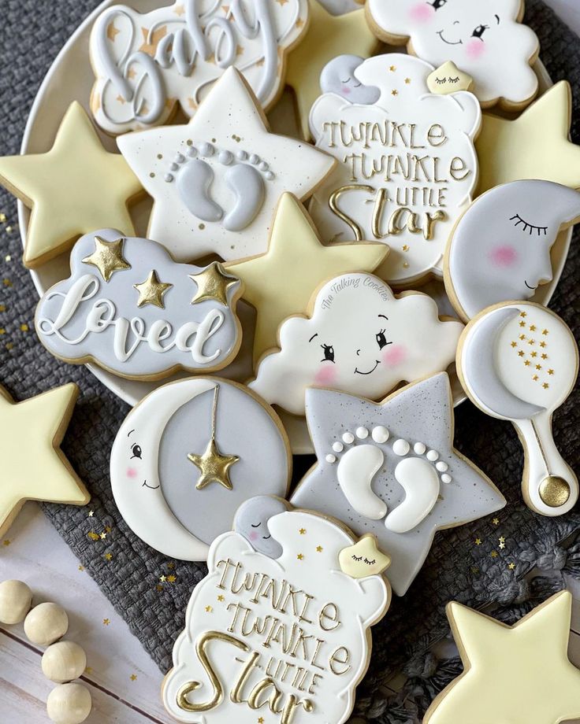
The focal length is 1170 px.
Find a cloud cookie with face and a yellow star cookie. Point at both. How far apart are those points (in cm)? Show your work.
Cloud cookie with face: at (356, 343), depth ~ 50.4 cm
Yellow star cookie: at (295, 269), depth ~ 51.0 cm
Offset across the image ~ 4.2 cm
Depth offset = 51.0 - 50.4 = 0.6 cm
Straight-line distance = sqrt(offset across the image**2 + depth offset**2) = sqrt(4.2**2 + 0.6**2) = 4.2 cm
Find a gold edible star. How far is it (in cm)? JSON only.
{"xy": [213, 284], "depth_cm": 50.3}
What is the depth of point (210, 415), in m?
0.503
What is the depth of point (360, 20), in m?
0.539
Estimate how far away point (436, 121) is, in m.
0.521
